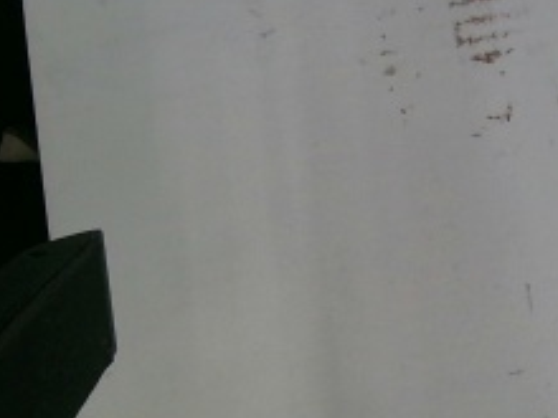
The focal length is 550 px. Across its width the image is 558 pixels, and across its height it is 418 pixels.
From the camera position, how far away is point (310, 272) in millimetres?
282

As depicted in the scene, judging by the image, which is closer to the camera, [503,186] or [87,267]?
[87,267]

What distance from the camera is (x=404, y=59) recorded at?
0.964ft

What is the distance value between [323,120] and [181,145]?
0.075 m

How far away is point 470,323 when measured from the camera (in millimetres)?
280

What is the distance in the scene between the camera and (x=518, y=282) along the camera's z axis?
282mm

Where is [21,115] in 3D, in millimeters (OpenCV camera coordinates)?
(-215, -79, 479)

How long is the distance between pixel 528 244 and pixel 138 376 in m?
0.212

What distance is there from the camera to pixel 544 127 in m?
0.291

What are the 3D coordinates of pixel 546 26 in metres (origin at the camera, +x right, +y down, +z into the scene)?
(0.148, -0.101, 0.296)

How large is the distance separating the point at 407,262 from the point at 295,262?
0.190ft

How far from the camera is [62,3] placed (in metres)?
0.295

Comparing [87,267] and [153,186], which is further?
[153,186]

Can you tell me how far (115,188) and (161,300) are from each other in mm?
61

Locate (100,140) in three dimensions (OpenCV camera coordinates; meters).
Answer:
(-0.091, -0.035, 0.289)

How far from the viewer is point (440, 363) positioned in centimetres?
27.8

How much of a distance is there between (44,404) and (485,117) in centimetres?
26.9

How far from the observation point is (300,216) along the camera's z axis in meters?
0.285

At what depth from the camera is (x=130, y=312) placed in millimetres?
280

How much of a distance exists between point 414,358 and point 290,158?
4.79 inches

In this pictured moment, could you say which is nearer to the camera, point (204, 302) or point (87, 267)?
point (87, 267)
